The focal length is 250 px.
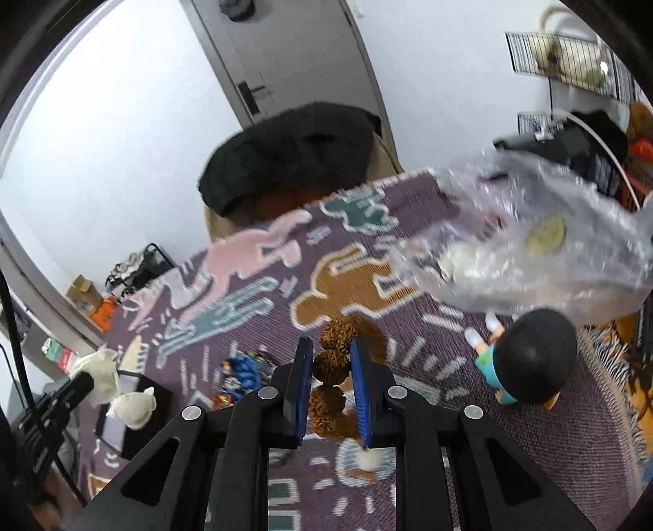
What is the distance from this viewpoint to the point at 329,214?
39.7cm

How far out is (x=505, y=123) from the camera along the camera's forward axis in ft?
1.728

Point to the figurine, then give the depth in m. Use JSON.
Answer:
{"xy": [527, 360], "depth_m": 0.110}

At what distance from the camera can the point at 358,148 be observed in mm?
529

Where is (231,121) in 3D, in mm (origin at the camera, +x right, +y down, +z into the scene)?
(-610, -987, 1235)

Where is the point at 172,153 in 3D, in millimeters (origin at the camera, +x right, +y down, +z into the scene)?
(-1037, -836, 1253)

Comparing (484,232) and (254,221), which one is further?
(254,221)

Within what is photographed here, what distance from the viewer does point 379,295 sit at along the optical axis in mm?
275

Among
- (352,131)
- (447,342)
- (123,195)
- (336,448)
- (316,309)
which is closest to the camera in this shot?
(336,448)

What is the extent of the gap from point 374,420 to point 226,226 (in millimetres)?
623

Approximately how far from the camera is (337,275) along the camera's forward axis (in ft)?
1.041

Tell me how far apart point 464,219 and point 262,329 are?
272 millimetres

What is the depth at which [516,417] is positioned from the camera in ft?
0.462

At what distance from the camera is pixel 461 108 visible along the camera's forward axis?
69.0 centimetres

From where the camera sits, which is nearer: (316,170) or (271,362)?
(271,362)

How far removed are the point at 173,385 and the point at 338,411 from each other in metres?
0.288

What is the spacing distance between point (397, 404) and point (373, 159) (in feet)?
1.918

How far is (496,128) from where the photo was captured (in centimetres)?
57.7
